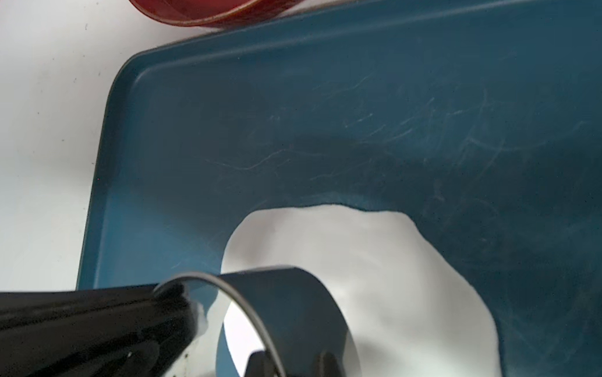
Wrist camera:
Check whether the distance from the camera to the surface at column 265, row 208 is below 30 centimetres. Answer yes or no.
yes
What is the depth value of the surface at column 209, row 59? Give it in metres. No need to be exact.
approximately 0.24 metres
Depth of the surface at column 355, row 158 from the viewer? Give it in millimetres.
approximately 177 millimetres
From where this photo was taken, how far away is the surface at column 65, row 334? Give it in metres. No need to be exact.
approximately 0.11 metres
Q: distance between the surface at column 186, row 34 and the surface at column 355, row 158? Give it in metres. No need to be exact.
approximately 0.16 metres
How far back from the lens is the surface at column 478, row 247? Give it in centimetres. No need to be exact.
approximately 15 centimetres
